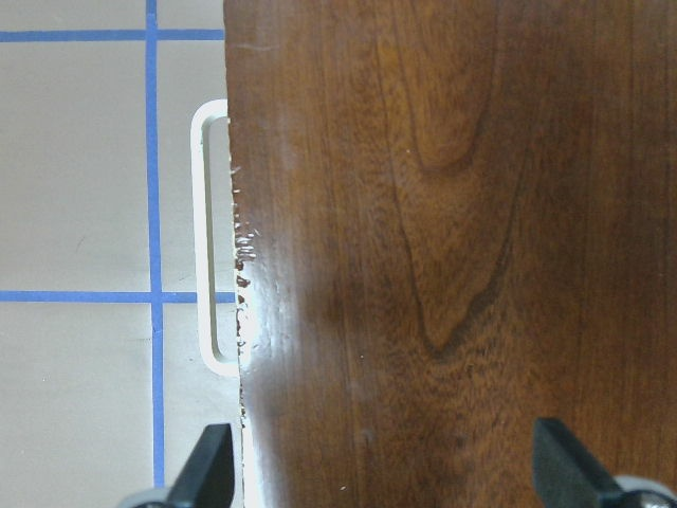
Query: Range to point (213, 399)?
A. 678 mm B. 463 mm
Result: B. 463 mm
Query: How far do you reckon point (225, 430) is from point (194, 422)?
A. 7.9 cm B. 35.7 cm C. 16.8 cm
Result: B. 35.7 cm
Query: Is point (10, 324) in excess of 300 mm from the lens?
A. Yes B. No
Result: A. Yes
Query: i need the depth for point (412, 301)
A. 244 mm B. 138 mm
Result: A. 244 mm
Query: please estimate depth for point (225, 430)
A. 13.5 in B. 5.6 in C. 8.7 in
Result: B. 5.6 in
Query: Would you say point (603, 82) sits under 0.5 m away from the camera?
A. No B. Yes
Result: B. Yes
